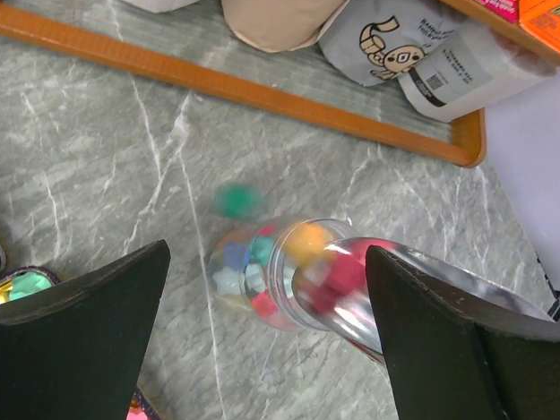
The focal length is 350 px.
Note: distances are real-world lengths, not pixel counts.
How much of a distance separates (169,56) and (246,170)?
4.37 inches

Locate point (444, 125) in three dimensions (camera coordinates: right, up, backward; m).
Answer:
(0.205, 0.105, -0.434)

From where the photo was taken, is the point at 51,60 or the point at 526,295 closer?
the point at 51,60

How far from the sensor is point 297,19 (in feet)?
0.920

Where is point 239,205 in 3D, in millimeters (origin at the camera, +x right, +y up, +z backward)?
(-35, 4, -309)

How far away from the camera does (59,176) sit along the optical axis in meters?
0.251

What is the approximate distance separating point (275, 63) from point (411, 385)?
316mm

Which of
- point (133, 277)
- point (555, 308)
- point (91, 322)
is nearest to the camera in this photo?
point (91, 322)

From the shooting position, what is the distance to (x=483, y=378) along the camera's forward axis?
0.063 m

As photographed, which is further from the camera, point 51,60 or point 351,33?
point 351,33

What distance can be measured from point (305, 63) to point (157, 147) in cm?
17.7

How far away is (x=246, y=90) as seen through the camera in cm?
30.2

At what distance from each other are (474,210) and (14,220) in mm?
483

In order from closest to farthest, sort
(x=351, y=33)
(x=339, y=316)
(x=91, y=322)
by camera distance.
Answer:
(x=91, y=322)
(x=339, y=316)
(x=351, y=33)

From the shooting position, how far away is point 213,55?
31.6 cm

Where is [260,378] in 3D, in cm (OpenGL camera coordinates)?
(-1.7, -14.3, -29.6)

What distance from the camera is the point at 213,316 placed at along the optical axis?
286 mm

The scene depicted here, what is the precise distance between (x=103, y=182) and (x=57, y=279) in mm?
77

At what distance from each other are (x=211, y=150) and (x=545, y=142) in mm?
448

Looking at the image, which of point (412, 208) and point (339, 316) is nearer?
point (339, 316)

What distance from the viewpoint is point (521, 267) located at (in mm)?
481

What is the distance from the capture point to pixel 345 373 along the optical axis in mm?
333

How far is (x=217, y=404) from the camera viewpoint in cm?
27.7
